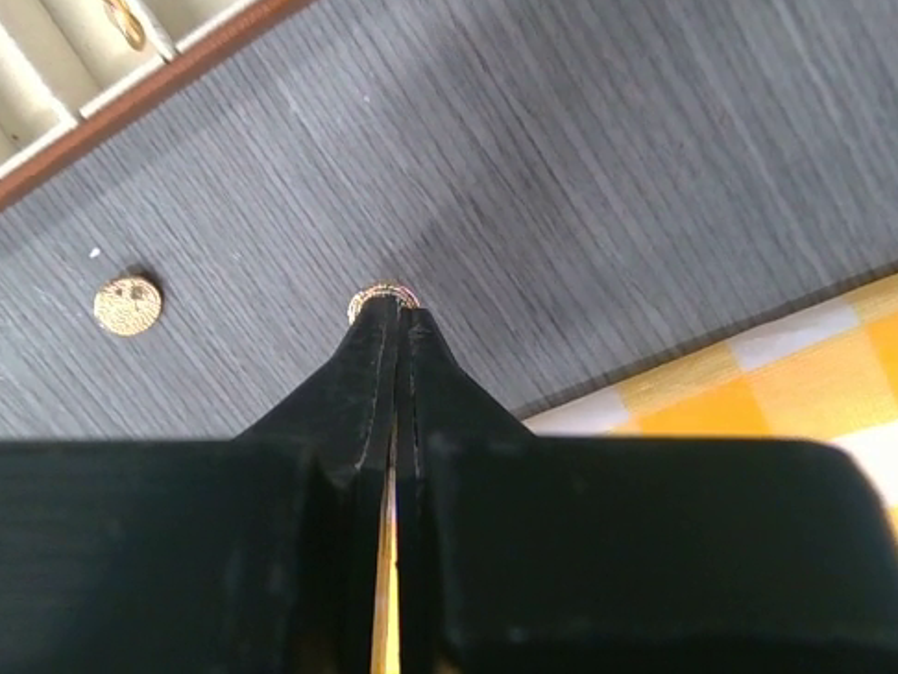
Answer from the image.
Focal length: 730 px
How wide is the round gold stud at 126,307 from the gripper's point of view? 0.017 m
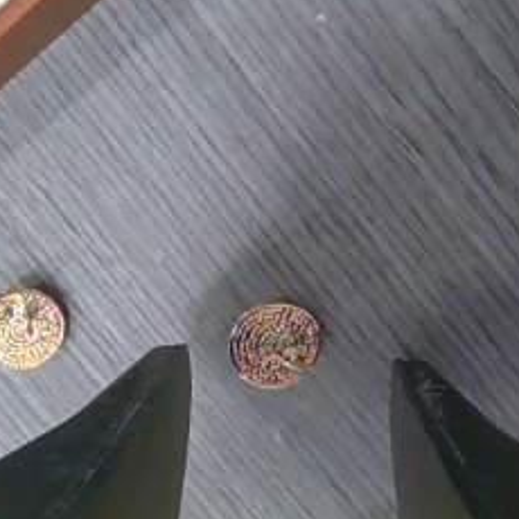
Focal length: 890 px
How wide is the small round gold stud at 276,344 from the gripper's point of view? 0.016 m
